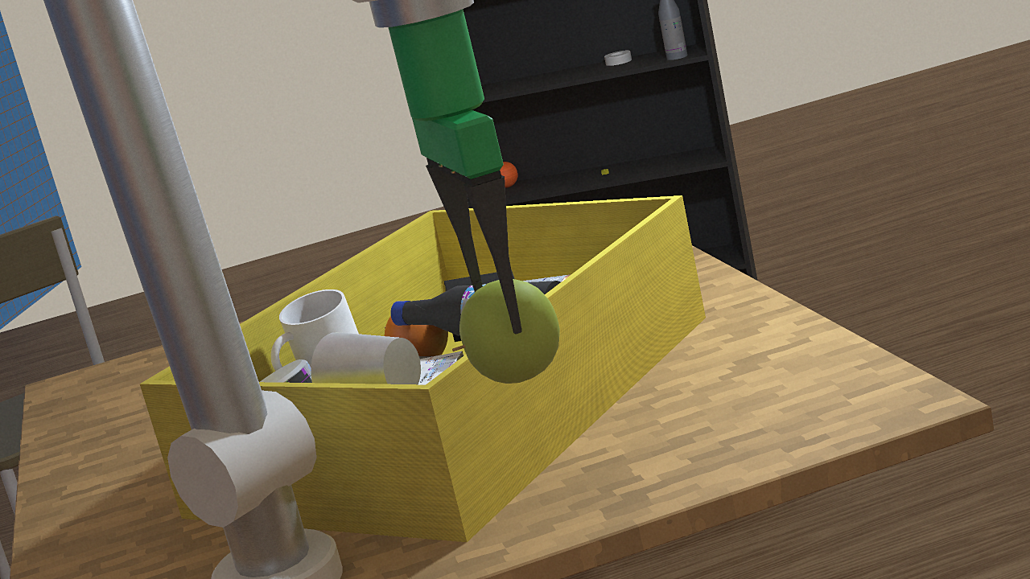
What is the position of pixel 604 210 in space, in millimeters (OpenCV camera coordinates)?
(119, -105, 2036)

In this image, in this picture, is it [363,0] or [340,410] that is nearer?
[363,0]

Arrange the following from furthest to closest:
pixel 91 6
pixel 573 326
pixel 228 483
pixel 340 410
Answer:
1. pixel 573 326
2. pixel 340 410
3. pixel 228 483
4. pixel 91 6

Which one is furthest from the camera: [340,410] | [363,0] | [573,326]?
[573,326]

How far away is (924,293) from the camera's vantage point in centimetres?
438.4

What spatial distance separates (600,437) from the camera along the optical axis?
1.74 metres

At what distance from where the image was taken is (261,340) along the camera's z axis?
1880 millimetres

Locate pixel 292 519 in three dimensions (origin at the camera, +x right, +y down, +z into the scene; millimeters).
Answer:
(-218, 226, 1512)

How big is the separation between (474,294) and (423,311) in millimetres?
650

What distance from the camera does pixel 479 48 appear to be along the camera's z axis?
11.550 feet

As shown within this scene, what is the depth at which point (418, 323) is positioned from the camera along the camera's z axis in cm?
187.1

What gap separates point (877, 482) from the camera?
3.36 m

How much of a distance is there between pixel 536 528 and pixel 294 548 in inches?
9.50

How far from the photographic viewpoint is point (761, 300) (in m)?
2.05

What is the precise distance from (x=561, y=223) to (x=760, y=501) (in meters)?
0.64

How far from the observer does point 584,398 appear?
1762 millimetres

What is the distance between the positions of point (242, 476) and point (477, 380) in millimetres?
268

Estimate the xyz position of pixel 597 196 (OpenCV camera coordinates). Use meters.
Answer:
(0.192, -0.217, 3.595)

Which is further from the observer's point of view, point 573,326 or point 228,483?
point 573,326

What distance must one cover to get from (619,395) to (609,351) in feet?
0.19

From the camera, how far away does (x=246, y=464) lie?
1.45 meters

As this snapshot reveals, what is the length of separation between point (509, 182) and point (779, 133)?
3.23m

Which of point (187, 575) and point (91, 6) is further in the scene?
point (187, 575)
